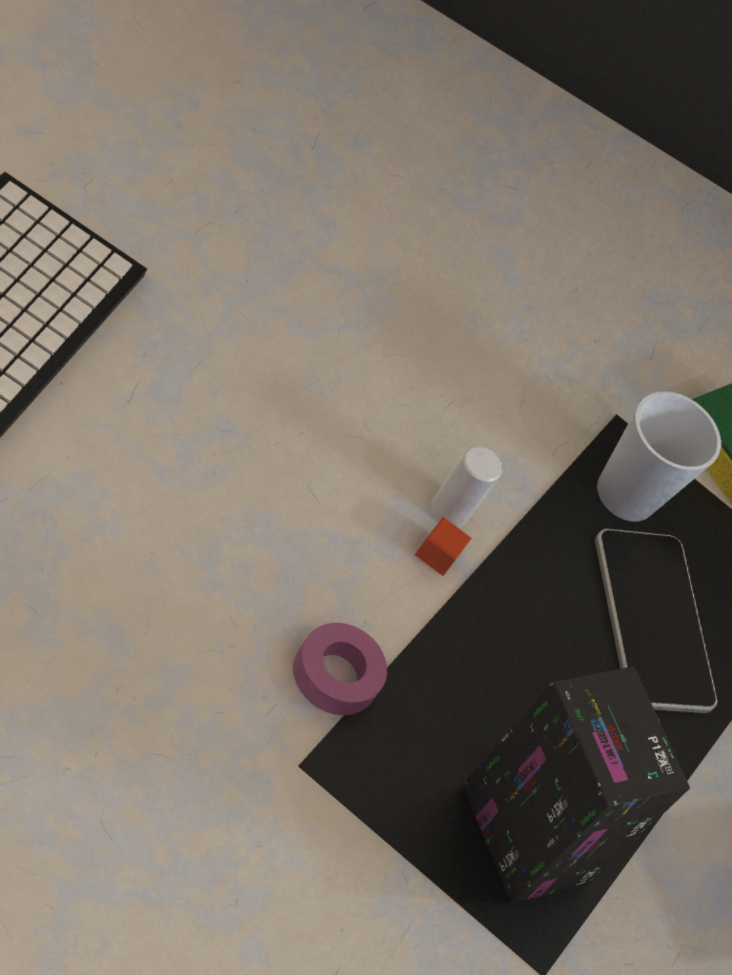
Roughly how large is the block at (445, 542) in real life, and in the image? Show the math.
True size ≈ 3.5 cm
Edges: (428, 565), (457, 527)
Size in the image = √((457 - 428)² + (565 - 527)²) = 48 px
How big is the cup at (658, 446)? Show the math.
True size ≈ 10.4 cm
Edges: (599, 496), (703, 409)
Size in the image = √((703 - 599)² + (496 - 409)²) = 136 px
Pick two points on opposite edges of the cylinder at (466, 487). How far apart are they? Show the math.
True size ≈ 2.9 cm
Edges: (450, 475), (482, 498)
Size in the image = √((482 - 450)² + (498 - 475)²) = 39 px
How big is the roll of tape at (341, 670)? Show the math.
True size ≈ 6.1 cm
Edges: (304, 642), (375, 695)
Size in the image = √((375 - 304)² + (695 - 642)²) = 89 px
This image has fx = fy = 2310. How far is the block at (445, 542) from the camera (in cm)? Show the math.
Depth = focal length · true size / size in the image = 2310 · 3.5 / 48 = 168.4 cm
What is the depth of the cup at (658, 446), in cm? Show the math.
Depth = focal length · true size / size in the image = 2310 · 10.4 / 136 = 176.6 cm
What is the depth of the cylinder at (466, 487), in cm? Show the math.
Depth = focal length · true size / size in the image = 2310 · 2.9 / 39 = 171.8 cm
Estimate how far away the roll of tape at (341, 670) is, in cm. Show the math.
Depth = focal length · true size / size in the image = 2310 · 6.1 / 89 = 158.3 cm
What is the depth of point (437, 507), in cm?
170.4
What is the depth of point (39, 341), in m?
1.649
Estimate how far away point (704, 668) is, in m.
1.711
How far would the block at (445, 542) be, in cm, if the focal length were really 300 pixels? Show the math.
Depth = focal length · true size / size in the image = 300 · 3.5 / 48 = 21.9 cm
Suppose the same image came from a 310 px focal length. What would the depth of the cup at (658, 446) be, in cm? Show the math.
Depth = focal length · true size / size in the image = 310 · 10.4 / 136 = 23.7 cm
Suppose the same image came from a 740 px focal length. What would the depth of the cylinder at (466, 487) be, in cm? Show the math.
Depth = focal length · true size / size in the image = 740 · 2.9 / 39 = 55.0 cm
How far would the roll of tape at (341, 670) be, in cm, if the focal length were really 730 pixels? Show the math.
Depth = focal length · true size / size in the image = 730 · 6.1 / 89 = 50.0 cm
